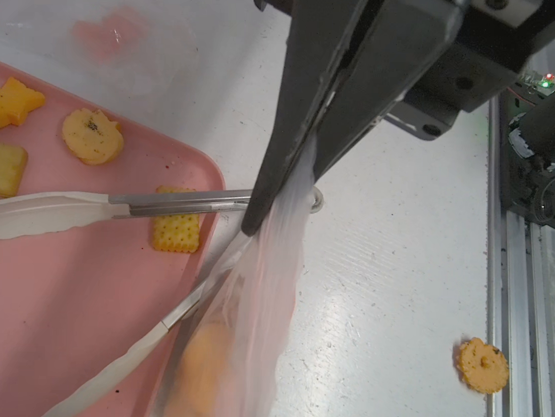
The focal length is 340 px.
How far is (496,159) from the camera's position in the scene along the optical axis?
433mm

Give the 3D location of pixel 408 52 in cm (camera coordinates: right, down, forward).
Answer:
(3.6, -4.1, 11.0)

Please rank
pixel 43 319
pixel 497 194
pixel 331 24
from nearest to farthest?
pixel 331 24, pixel 43 319, pixel 497 194

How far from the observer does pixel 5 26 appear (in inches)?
10.74

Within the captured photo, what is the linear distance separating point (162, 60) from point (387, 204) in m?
0.24

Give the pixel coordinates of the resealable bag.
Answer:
[257,321]

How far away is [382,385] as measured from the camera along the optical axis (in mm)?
259

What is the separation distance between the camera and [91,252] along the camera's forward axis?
0.22 m

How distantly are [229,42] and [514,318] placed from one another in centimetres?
36.2

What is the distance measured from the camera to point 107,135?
249mm

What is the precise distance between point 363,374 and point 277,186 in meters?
0.19

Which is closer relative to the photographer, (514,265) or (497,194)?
(514,265)

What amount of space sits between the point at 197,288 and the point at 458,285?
239 millimetres

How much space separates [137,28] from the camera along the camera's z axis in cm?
32.4

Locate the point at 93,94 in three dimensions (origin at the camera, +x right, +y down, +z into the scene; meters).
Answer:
(-0.153, -0.088, 0.272)

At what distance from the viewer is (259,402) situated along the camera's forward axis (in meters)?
0.08

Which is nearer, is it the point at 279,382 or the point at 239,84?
the point at 279,382

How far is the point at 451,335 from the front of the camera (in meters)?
0.30
